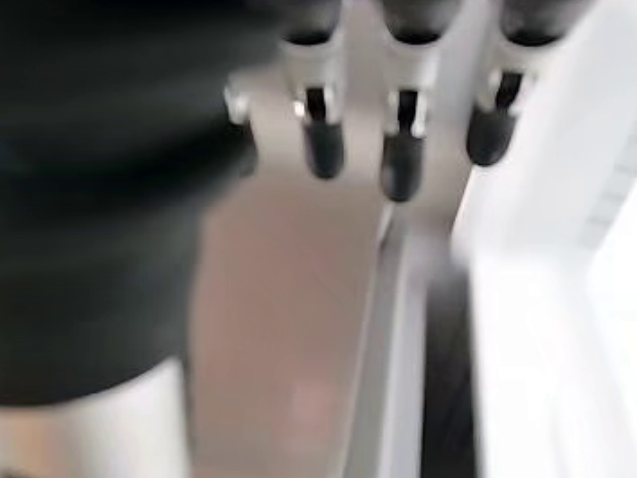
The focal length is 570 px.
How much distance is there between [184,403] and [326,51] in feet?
0.336

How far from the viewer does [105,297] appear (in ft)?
0.210

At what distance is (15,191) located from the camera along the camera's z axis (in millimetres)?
57

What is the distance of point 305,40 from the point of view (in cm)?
14.7

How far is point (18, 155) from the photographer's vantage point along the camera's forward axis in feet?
0.183

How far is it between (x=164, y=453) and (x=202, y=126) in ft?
0.144

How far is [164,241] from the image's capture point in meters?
0.065

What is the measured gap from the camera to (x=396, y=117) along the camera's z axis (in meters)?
0.172

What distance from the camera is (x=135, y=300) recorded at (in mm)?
66

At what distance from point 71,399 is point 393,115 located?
128 mm

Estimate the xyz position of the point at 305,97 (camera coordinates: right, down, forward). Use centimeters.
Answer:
(-0.4, -3.9, 16.6)

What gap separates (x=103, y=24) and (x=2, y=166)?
0.017 metres

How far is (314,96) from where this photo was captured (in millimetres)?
167

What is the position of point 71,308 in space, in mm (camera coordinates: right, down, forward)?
(-27, 8, 63)

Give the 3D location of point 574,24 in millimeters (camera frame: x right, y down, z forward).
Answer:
(51, -42, 120)

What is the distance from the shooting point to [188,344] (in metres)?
0.075
